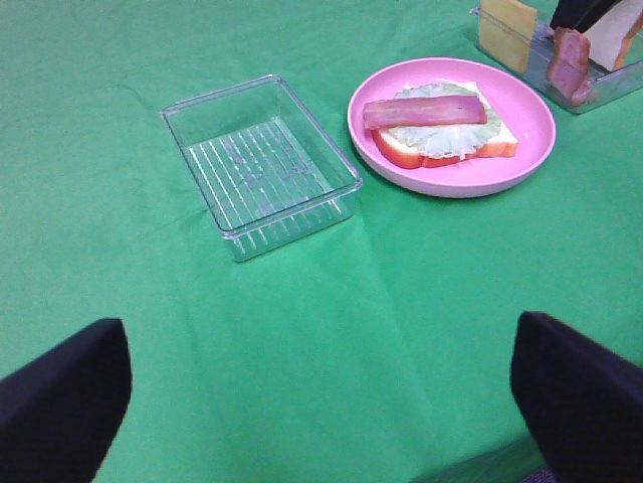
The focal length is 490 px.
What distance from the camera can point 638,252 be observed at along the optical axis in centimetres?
43.7

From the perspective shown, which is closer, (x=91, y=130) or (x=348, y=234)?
(x=348, y=234)

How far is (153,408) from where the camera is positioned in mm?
359

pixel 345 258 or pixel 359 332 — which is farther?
pixel 345 258

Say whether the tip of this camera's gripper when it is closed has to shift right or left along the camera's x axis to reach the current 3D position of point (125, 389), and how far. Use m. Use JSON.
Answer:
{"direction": "left", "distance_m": 0.046}

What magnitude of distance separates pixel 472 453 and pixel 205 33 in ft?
2.003

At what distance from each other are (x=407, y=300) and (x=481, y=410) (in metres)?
0.098

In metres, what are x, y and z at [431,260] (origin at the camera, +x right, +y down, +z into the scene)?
(0.098, 0.036, 0.436)

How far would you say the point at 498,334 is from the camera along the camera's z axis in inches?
15.33

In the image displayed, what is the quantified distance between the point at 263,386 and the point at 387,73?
371mm

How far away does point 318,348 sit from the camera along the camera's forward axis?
1.264 feet

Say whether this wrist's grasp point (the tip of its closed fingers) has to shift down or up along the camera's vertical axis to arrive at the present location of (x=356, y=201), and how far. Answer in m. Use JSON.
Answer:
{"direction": "up", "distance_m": 0.048}

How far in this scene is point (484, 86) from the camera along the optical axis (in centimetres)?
56.8

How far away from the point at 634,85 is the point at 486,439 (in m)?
0.458

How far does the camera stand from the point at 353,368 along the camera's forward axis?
14.72 inches

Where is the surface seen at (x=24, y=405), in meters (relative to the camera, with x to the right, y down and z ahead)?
(-0.048, 0.030, 0.081)

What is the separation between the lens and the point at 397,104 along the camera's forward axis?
532mm

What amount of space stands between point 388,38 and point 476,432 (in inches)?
20.25

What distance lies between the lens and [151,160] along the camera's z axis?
0.530 meters

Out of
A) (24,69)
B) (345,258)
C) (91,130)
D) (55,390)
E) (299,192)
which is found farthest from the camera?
(24,69)

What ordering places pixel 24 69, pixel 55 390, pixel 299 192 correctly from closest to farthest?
pixel 55 390 < pixel 299 192 < pixel 24 69

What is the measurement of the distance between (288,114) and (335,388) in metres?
0.304

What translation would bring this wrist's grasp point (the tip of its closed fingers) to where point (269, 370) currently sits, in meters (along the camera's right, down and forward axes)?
(-0.038, 0.082, 0.253)

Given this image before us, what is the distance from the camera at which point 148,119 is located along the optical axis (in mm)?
576

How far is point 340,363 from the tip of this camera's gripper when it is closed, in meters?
0.268

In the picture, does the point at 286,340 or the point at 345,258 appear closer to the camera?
the point at 286,340

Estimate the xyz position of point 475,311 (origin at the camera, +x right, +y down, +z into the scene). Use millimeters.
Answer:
(126, 74, 403)
